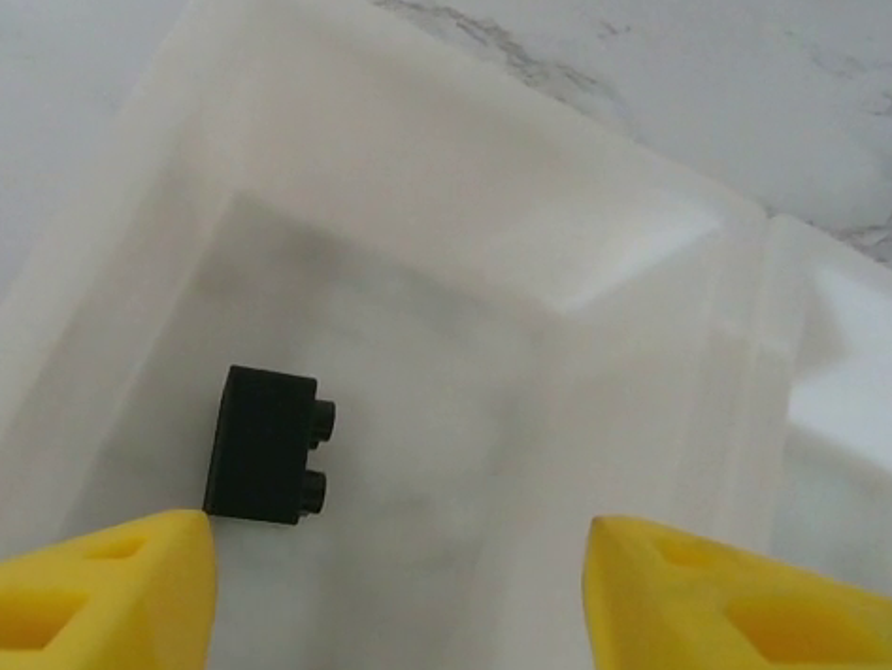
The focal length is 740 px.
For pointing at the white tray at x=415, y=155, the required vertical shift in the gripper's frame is up.
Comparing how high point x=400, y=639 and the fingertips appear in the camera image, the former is lower.
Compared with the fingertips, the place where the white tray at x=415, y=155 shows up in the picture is higher.
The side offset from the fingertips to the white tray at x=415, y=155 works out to 2 millimetres to the right.
